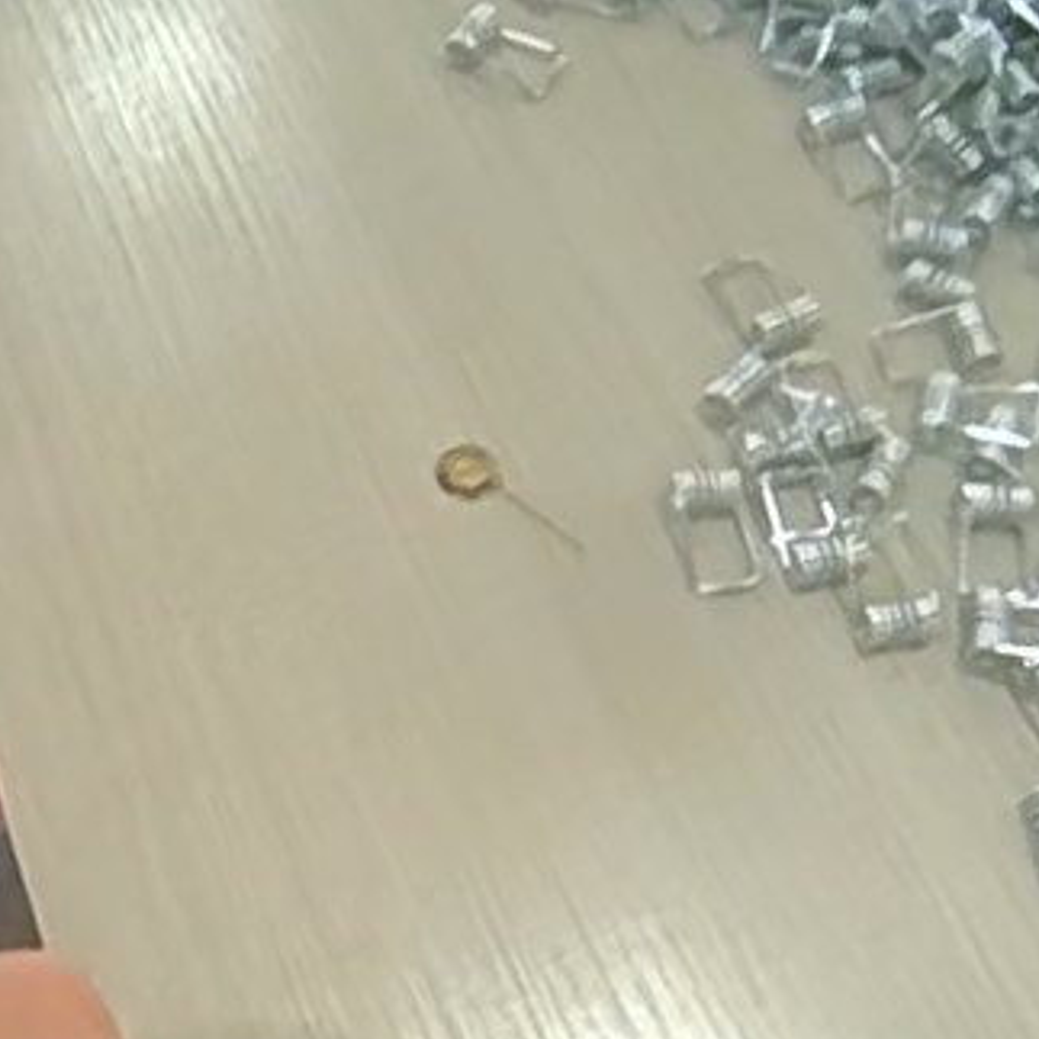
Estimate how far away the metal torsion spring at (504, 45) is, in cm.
39.8
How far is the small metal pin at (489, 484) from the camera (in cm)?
33.7
